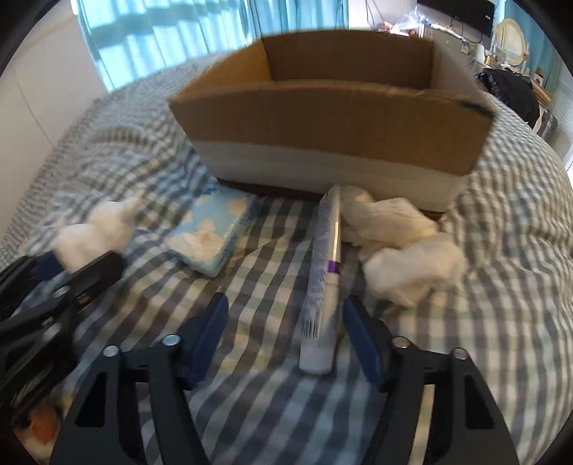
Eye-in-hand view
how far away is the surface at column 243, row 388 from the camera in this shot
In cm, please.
Somewhere near 11.0cm.
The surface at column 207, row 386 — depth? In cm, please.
Its depth is about 11.2cm.
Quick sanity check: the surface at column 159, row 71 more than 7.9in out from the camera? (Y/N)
Y
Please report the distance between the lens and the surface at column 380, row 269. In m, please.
I'd say 0.105m.
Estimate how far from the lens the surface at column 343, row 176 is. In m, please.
About 0.139m.
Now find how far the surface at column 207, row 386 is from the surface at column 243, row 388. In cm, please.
~2.4cm
